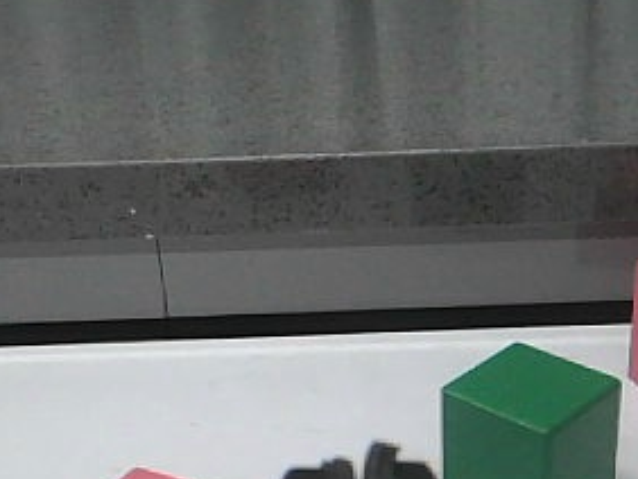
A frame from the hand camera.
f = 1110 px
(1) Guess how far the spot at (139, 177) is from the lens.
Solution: 535 millimetres.
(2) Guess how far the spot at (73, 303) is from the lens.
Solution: 579 millimetres.
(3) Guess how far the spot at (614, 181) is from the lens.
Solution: 524 millimetres.
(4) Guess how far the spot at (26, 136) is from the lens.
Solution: 581 millimetres.
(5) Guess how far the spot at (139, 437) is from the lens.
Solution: 490 millimetres.
